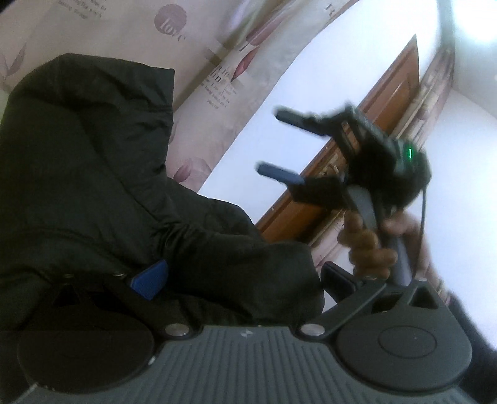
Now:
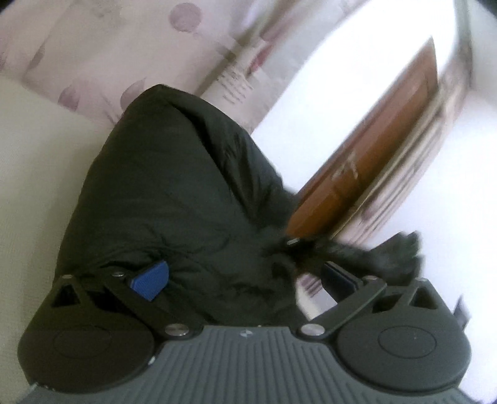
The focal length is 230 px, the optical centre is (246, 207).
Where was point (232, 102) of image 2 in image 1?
[216, 107]
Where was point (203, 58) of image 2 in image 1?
[188, 62]
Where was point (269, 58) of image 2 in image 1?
[255, 61]
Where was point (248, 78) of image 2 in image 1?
[232, 82]
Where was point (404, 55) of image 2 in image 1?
[388, 57]
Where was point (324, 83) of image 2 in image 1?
[308, 86]
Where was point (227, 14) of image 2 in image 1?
[213, 16]
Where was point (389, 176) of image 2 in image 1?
hidden
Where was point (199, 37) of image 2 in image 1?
[184, 40]
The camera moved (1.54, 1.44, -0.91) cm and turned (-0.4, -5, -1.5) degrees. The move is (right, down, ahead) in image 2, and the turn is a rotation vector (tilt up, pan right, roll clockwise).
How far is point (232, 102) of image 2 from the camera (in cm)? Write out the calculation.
In image 1: (216, 107)
Lens distortion: too large to triangulate
Depth ≈ 56.5 cm
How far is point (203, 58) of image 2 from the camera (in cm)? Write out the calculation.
In image 1: (188, 62)
Lens distortion: too large to triangulate
Depth ≈ 46.9 cm
